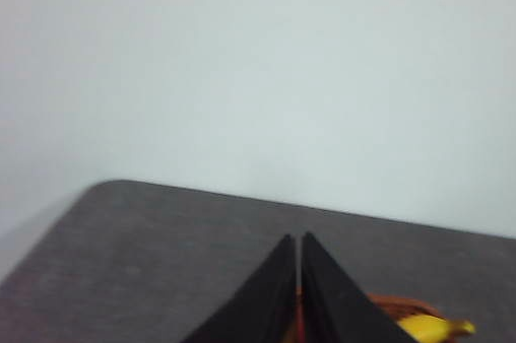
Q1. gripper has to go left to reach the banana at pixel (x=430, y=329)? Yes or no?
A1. no

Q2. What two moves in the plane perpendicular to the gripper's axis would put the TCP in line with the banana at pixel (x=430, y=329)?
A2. right 13.3 cm, down 28.0 cm

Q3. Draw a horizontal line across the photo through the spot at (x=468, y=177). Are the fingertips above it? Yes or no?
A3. no

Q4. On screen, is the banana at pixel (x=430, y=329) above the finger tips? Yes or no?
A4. no

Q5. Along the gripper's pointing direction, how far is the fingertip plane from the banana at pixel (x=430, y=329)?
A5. about 27.0 cm

